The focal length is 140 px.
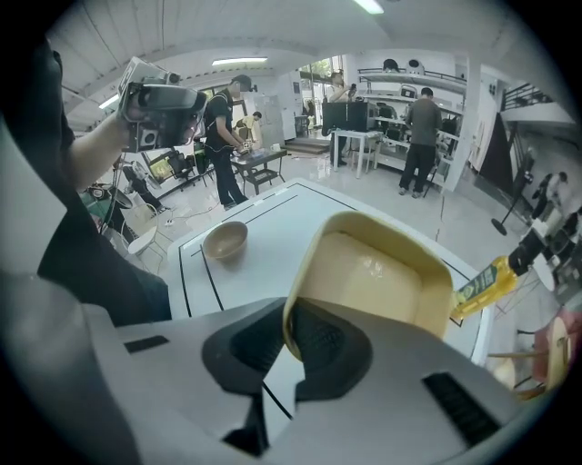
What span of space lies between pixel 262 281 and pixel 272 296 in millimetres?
41

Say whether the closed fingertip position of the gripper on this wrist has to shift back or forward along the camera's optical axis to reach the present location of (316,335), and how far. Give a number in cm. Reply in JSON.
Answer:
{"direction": "back", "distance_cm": 4.4}

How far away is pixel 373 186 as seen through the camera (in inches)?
77.30

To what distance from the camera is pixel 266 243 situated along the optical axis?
34.4 cm

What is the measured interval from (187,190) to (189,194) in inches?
18.45

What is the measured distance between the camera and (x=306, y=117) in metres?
4.55

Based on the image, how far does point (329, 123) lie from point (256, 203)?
2486 millimetres

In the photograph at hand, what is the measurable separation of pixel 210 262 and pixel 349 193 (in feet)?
6.56

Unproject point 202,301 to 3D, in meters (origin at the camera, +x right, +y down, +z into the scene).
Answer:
(-0.190, 0.154, 0.245)

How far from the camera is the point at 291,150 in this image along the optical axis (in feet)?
13.16

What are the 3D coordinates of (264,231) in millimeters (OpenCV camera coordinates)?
(-74, 4, 378)

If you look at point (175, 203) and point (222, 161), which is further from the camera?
point (175, 203)

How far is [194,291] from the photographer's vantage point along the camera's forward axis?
0.26 meters

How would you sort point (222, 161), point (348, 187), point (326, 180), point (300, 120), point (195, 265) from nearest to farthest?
point (195, 265)
point (222, 161)
point (348, 187)
point (326, 180)
point (300, 120)

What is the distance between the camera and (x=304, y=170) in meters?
2.73

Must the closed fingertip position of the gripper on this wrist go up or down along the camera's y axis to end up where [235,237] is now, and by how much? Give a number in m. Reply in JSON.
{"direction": "up", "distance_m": 0.032}

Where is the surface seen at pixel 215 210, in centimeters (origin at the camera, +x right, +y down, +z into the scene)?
(-125.7, -32.9, 213.1)

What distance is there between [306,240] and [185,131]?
32.1 centimetres

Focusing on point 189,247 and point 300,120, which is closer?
point 189,247

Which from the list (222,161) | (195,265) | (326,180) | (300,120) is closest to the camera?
(195,265)

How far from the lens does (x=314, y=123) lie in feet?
16.11

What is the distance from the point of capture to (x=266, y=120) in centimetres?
371.5

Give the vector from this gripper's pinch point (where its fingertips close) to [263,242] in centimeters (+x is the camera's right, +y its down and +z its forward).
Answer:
(-6.4, -2.1, 24.3)

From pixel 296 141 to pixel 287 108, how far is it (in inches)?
51.95

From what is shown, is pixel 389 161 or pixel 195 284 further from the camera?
pixel 389 161

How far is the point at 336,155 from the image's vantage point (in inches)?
89.81

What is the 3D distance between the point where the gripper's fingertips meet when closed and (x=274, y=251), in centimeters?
22.0
